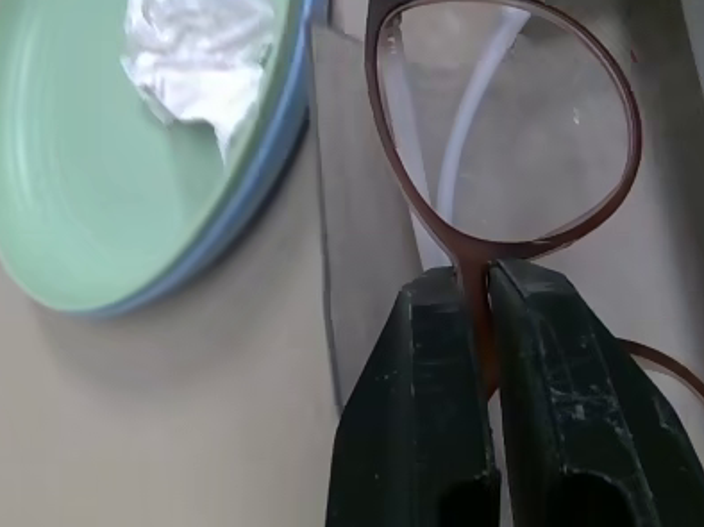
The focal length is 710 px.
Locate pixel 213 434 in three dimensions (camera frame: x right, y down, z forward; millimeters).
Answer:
(-45, 56, 239)

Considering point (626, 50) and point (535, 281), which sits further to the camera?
point (626, 50)

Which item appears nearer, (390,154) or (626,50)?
(390,154)

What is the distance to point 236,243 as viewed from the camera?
0.240 m

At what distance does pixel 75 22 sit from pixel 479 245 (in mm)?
266

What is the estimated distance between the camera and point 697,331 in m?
0.148

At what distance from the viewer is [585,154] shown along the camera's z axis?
153mm

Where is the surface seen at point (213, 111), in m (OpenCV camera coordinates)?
(-0.041, -0.046, 0.213)

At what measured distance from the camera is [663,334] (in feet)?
0.500

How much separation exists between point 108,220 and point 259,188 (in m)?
0.079

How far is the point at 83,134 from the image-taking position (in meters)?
0.292

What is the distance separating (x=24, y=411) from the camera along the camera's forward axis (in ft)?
1.027

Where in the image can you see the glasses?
[519,136]

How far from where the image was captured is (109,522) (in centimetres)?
27.0

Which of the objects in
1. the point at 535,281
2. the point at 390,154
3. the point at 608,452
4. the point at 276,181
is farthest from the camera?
the point at 276,181

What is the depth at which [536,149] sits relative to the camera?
150 millimetres

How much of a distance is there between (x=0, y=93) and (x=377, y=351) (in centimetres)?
29.3

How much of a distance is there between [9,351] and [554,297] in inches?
11.98
